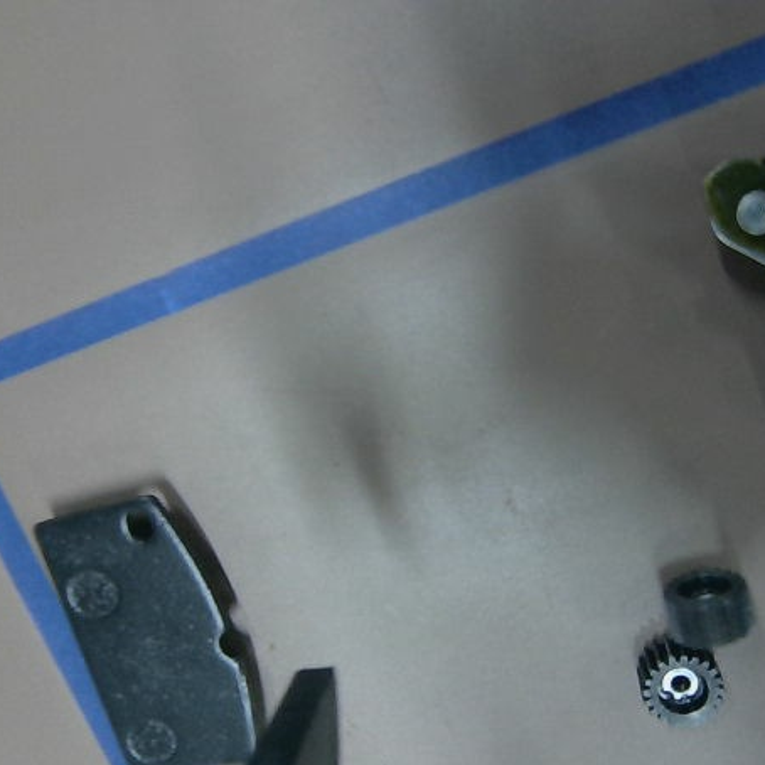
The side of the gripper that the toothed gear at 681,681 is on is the right.
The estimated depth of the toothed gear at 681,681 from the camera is twenty-one centimetres.
